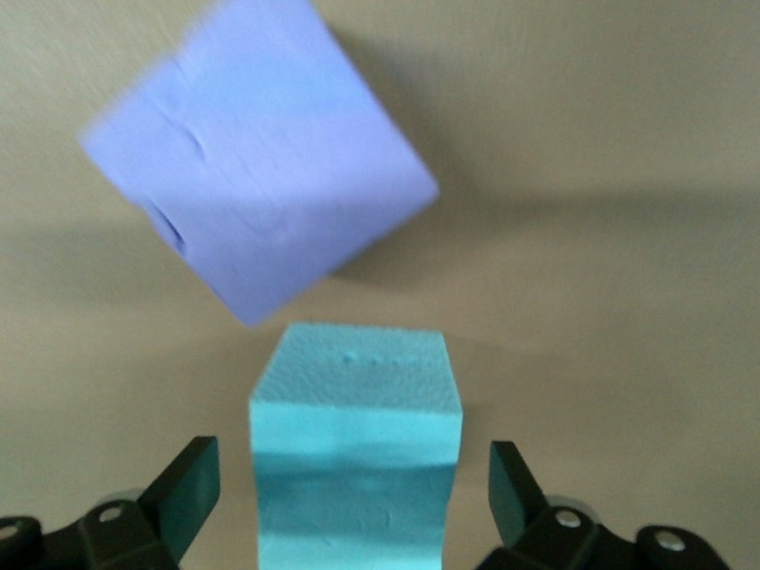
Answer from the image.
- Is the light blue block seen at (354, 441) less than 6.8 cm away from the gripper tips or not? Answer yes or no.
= Yes
